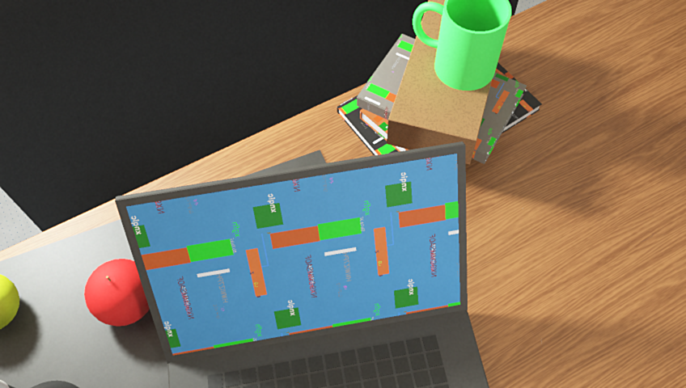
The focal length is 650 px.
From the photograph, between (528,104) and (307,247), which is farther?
(528,104)

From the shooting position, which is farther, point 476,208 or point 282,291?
point 476,208

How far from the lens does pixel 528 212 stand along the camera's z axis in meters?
0.846

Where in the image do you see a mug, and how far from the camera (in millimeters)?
(464, 48), 750 millimeters

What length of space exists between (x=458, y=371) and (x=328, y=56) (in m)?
0.800

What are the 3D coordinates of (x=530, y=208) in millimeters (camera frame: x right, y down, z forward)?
(243, 19, 849)

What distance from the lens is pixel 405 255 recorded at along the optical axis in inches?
28.23

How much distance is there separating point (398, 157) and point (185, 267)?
25.0 cm

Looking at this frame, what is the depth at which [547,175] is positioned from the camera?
0.873m

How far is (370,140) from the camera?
2.918 ft

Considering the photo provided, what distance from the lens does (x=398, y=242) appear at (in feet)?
2.321

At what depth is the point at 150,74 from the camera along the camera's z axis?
113.8 cm

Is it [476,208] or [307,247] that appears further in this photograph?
[476,208]

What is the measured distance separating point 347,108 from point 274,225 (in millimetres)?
295

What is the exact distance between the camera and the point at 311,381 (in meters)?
0.729

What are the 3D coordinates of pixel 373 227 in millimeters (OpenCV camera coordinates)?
(32, 36, 694)

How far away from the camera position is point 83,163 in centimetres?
122.7

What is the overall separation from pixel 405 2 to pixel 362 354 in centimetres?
83.7
